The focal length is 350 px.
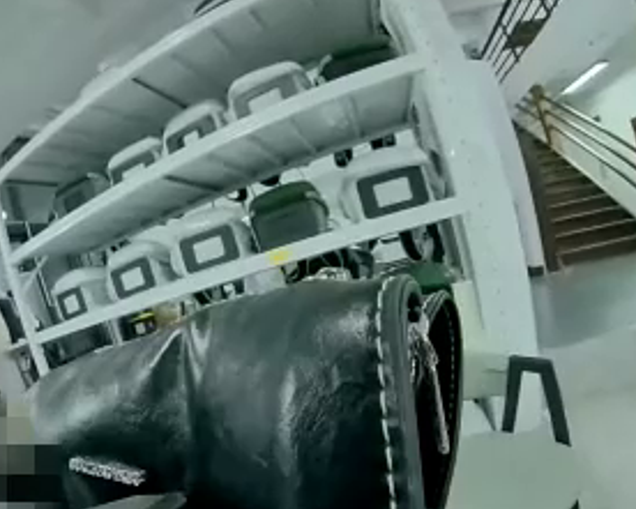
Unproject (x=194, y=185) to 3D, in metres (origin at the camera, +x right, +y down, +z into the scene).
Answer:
(-0.550, -0.328, 1.542)

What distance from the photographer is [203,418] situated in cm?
9.0

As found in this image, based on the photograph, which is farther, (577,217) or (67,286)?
(577,217)

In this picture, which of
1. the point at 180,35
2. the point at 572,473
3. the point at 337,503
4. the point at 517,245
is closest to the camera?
the point at 337,503

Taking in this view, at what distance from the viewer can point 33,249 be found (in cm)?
132.5

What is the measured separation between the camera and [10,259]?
1361 millimetres

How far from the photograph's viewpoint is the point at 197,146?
1134mm

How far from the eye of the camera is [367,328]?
8.7 centimetres

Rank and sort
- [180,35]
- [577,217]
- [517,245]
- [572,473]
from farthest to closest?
[577,217]
[517,245]
[180,35]
[572,473]

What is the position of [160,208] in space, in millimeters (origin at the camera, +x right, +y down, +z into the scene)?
(-778, -252, 1655)

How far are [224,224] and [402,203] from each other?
2.194ft

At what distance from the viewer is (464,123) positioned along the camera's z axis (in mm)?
981

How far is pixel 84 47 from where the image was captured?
1.929m

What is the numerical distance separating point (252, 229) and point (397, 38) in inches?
36.84

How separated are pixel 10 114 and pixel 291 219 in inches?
100.29

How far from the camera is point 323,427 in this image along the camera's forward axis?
0.262 feet

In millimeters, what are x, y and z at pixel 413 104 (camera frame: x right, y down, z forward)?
(375, -585, 1357)

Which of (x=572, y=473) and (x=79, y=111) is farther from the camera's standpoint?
(x=79, y=111)

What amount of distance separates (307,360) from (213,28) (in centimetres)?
142.7

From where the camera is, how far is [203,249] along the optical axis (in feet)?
4.449

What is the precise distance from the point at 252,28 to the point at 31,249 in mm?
1362

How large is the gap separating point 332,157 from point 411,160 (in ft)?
1.722

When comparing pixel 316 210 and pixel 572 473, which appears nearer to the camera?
pixel 572 473
